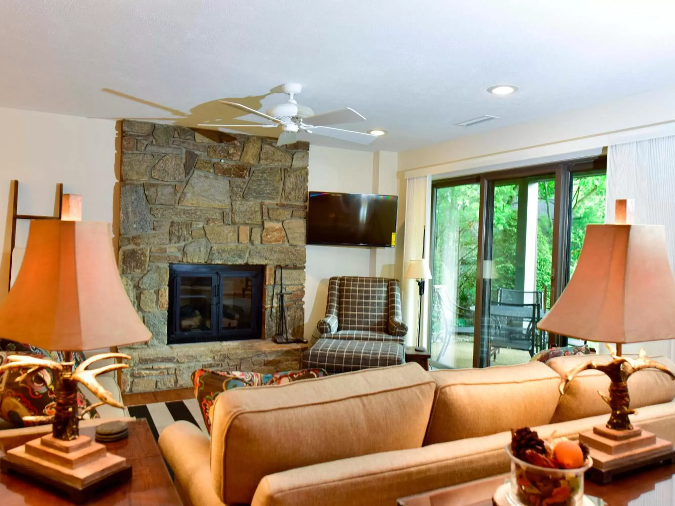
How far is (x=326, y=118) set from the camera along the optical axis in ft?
10.9

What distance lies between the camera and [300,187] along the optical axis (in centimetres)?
540

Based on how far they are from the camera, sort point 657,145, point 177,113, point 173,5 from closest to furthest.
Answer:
1. point 173,5
2. point 657,145
3. point 177,113

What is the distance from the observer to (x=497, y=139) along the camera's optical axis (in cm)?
463

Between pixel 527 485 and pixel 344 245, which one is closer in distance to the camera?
pixel 527 485

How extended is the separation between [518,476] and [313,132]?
2974 millimetres

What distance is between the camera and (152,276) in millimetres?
4739

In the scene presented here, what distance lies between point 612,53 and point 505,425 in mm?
2242

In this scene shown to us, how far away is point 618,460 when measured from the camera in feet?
4.66

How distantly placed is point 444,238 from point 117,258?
333cm

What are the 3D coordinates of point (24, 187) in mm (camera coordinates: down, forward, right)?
(-554, 4312, -2651)

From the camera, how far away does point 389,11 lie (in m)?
2.35

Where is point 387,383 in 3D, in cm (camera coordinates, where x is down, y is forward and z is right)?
(36, 144, 14)

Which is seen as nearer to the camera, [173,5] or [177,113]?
[173,5]

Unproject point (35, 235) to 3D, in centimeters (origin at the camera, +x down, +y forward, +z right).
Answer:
(-4, 126, -74)

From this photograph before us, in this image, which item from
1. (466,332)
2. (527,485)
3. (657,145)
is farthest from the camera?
(466,332)

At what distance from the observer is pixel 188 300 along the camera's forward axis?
5.03 m

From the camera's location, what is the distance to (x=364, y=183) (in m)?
5.96

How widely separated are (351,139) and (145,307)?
244cm

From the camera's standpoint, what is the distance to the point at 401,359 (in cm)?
454

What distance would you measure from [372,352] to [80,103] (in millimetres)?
3148

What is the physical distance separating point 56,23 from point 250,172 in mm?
2696
